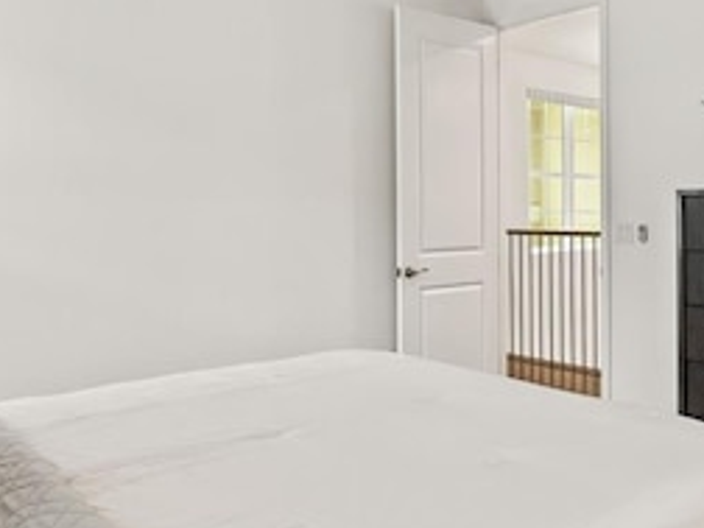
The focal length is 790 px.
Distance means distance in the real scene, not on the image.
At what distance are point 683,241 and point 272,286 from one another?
1932 millimetres

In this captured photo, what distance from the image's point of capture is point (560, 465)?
1564mm

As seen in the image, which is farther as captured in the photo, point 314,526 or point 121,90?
point 121,90

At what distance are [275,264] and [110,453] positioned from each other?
2.21 m

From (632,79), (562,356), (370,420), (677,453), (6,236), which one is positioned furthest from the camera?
(562,356)

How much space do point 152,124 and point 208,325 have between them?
933 mm

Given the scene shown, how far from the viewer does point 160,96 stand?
11.7 feet

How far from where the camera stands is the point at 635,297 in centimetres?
399

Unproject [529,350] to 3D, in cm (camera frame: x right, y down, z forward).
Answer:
(144, 68, 624)

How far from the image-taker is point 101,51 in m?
3.42

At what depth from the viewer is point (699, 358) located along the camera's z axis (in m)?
3.27

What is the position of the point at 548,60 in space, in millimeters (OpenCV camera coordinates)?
(1656, -1701, 6316)

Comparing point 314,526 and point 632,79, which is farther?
point 632,79

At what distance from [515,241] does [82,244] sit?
11.5ft

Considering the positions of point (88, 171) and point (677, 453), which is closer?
point (677, 453)

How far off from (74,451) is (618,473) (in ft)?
3.73

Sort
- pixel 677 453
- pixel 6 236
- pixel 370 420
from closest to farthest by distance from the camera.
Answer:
1. pixel 677 453
2. pixel 370 420
3. pixel 6 236

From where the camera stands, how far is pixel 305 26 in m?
3.98

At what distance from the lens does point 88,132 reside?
342cm

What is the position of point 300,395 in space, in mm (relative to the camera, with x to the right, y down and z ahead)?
(-127, 359, 2272)

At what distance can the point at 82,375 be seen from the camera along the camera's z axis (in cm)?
345

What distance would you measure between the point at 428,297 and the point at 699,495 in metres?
2.87

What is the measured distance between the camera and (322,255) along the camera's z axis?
409 cm
